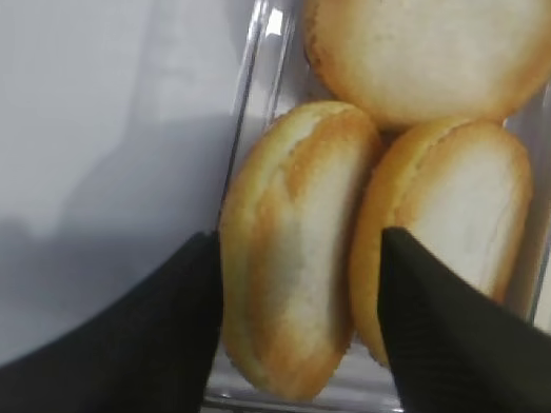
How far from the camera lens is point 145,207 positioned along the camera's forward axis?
0.208m

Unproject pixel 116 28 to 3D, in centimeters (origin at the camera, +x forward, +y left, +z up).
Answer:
(19.8, 6.1, 6.8)

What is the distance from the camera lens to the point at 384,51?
181 millimetres

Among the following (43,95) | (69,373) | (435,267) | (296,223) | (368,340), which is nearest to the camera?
(69,373)

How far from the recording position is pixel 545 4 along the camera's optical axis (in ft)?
0.577

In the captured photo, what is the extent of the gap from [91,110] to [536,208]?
7.23 inches

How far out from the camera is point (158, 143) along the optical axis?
20.6cm

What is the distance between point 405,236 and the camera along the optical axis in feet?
0.374

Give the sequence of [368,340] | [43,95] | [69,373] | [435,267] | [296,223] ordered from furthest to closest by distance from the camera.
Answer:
[43,95], [368,340], [296,223], [435,267], [69,373]

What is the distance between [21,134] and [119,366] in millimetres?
157

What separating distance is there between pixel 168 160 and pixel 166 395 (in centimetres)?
13.7

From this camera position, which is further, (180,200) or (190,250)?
(180,200)

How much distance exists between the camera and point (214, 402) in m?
0.223

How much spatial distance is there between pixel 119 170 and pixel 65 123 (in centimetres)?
2.6

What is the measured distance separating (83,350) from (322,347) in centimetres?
10.5

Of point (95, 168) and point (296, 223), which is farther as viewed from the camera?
point (95, 168)

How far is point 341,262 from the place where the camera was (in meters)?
0.171

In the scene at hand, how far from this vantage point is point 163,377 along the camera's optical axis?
0.079 m

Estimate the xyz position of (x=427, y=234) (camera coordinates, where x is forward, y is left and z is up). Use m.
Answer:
(0.168, -0.049, -0.009)

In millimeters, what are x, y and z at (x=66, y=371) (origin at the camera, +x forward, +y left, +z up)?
(67, 26, -20)

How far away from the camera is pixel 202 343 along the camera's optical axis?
106 millimetres

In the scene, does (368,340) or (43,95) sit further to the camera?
(43,95)

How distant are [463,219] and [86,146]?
5.61 inches
